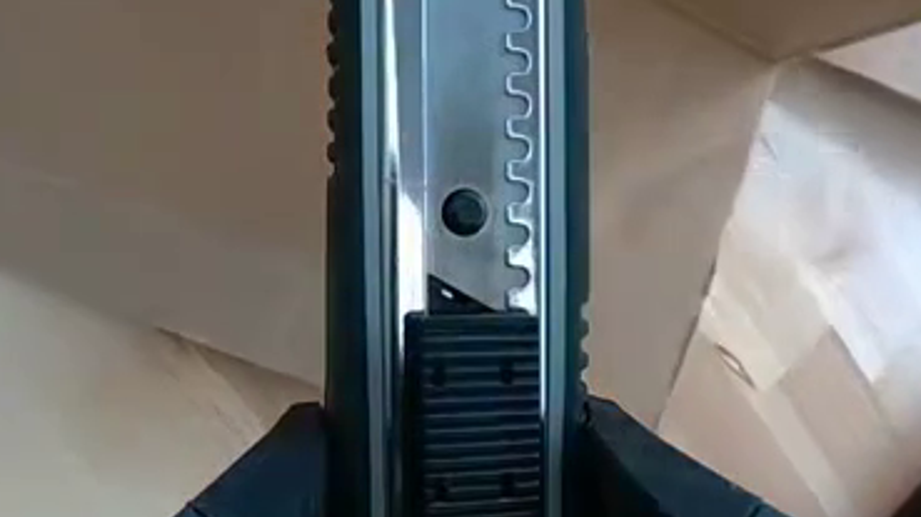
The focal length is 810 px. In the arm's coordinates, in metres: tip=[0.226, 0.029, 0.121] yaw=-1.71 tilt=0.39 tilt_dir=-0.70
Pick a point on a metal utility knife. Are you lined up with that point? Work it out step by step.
Metal utility knife: pixel (460, 63)
Where the gripper would land: (459, 441)
Offset right in the image ≈ -0.005 m
Offset up in the image ≈ 0.047 m
Image right, in the arm's axes = (cos(yaw), sin(yaw)) = (cos(-1.71), sin(-1.71)) = (-0.139, -0.990)
Image up, in the arm's axes = (-sin(yaw), cos(yaw)) = (0.990, -0.139)
Move = offset right × image right + offset up × image up = -0.005 × (-0.139, -0.990) + 0.047 × (0.990, -0.139) = (0.047, -0.002) m
Goal = tip + move = (0.226, 0.029) + (0.047, -0.002) = (0.273, 0.027) m
Distance to move = √(0.047² + (-0.002)²) = 0.047 m
Lined up (within 0.02 m)? 0.047 ≥ 0.02, so no
